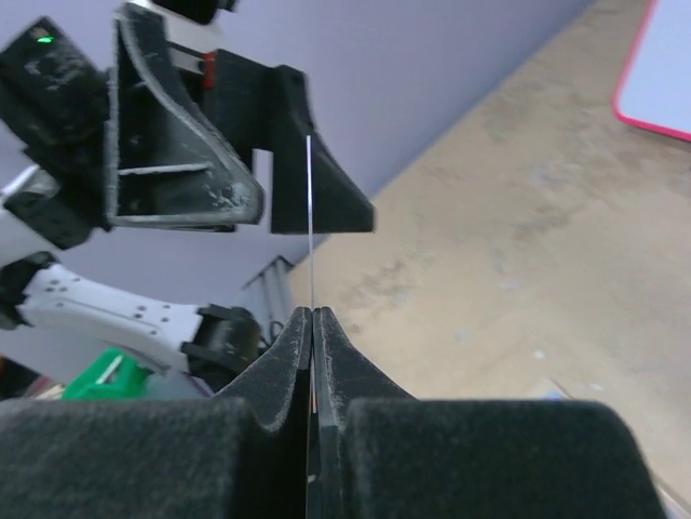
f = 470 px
<question>Does the spot at pixel (124, 200) lie farther from the camera than the spot at pixel (407, 327)?</question>
<answer>no</answer>
<question>Tell me the distance between the spot at pixel (674, 88) and the spot at pixel (407, 327).</question>
<answer>around 33.3 cm</answer>
<question>The spot at pixel (622, 233) — depth?</question>
<answer>around 43.1 cm</answer>
<question>Checking: how far is the spot at pixel (396, 333) from my camera right now?</question>
<answer>around 53.6 cm</answer>
<question>Which is farther from the spot the photo was taken from, the spot at pixel (131, 394) or the spot at pixel (674, 88)?</question>
<answer>the spot at pixel (131, 394)</answer>
<question>How far does the camera sit from the spot at pixel (267, 92)?</question>
<answer>around 27.9 cm</answer>
